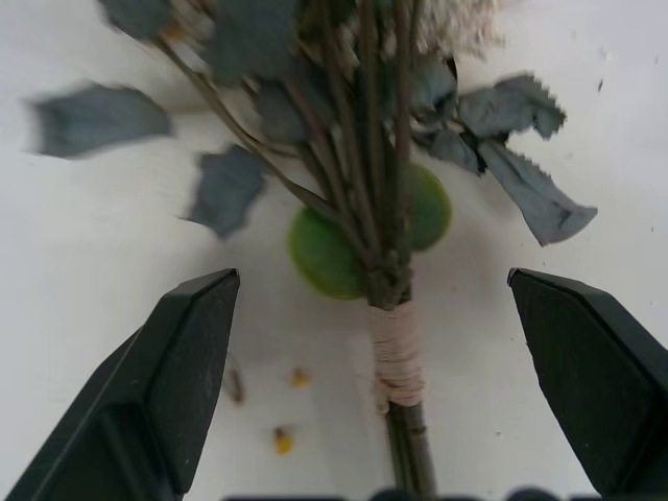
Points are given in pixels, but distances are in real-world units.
Kindly provide the distance between point x=593, y=404 and point x=443, y=129.
Answer:
The real-world distance between point x=593, y=404 and point x=443, y=129 is approximately 79 mm.
How far from the camera would you say point x=395, y=261 is?
Answer:
The camera is separated from point x=395, y=261 by 105 mm.
Along the viewing direction, how far away is point x=443, y=129?
Answer:
From the look of it, point x=443, y=129 is 119 mm from the camera.
From the camera, how far is point x=313, y=400?
Answer:
The photo places point x=313, y=400 at a depth of 117 mm.
What's the depth of point x=444, y=24 in this frame?
Answer:
Measured from the camera, point x=444, y=24 is 113 mm away.
